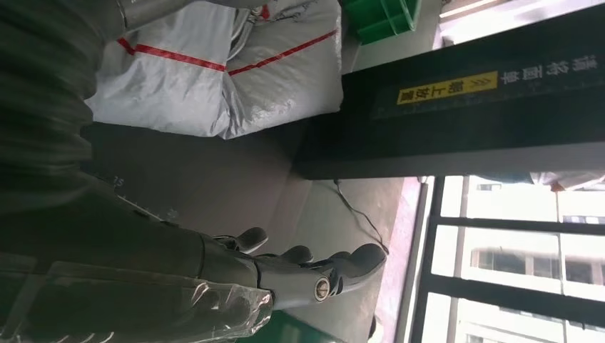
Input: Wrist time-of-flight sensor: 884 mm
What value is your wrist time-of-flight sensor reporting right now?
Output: My wrist time-of-flight sensor is reporting 884 mm.
Input: How much distance separates the camera from pixel (450,71)? Give it in centimetres. A rough figure will do. Digits only.
Output: 29
Input: Depth of the spot near (463,122) from the viewer? Give it in centimetres. A rough figure will do. Digits only.
Output: 25
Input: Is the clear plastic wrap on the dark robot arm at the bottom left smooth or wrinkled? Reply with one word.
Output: Wrinkled
Input: need distance the spot near (463,122) to pixel (342,154)
Give it in centimetres. A rough figure will do. Digits only.
Output: 11
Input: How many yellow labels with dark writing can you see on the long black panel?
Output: There is one yellow label on the black panel.
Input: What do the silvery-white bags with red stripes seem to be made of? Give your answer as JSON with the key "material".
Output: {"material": "plastic"}
